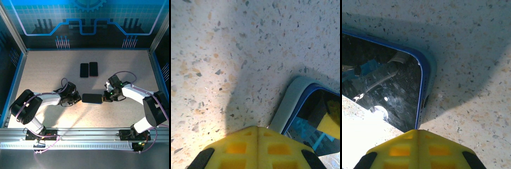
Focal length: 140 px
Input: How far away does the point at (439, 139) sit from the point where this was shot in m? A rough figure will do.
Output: 0.08
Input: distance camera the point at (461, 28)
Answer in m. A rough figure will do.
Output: 0.09
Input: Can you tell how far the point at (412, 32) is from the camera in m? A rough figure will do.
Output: 0.10
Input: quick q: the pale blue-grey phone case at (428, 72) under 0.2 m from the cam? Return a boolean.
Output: True
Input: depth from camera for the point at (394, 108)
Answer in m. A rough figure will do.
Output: 0.12
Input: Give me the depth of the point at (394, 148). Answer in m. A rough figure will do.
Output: 0.07
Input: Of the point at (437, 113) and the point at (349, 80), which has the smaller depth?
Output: point at (437, 113)
